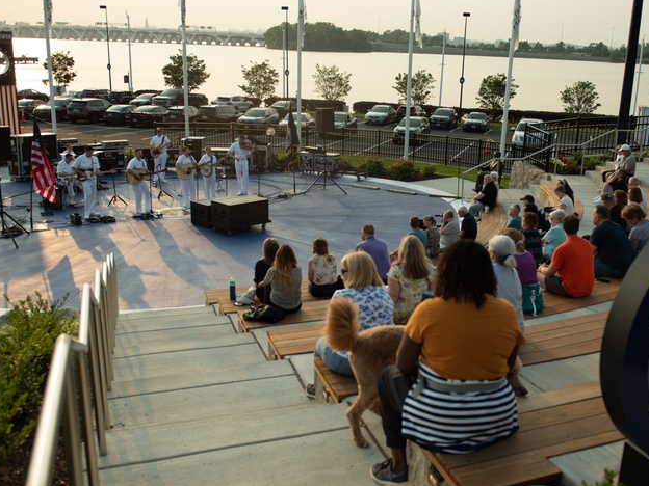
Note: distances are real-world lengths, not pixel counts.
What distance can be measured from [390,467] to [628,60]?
1532cm

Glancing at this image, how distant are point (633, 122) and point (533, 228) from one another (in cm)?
2523

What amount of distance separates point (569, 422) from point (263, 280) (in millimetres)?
5276

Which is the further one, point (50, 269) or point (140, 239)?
point (140, 239)

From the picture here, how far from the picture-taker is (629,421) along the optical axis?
128 inches

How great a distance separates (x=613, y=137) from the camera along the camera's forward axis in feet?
97.7

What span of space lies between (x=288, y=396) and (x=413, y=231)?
6155 millimetres

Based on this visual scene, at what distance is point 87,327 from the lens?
4238mm

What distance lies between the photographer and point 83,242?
16.2m

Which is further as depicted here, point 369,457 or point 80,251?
point 80,251

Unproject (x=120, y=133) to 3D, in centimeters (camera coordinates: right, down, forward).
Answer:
(-1190, -642, 4059)

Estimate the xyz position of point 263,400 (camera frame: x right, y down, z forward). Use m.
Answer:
(-0.56, 1.47, 6.32)

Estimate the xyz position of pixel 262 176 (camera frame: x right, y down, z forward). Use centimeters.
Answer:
(-231, -254, 2582)

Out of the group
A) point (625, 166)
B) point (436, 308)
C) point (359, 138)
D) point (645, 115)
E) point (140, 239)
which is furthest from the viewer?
point (359, 138)

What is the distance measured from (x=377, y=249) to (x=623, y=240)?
11.2ft

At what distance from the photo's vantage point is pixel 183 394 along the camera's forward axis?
641 centimetres

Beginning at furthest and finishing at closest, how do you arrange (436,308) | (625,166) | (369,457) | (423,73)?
(423,73) > (625,166) > (369,457) > (436,308)

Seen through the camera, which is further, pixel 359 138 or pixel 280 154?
pixel 359 138

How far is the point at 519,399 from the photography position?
5.17m

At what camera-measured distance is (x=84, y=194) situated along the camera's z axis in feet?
62.2

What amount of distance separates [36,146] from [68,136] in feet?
73.5

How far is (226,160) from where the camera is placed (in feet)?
77.5

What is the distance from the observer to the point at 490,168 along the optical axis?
2212 centimetres
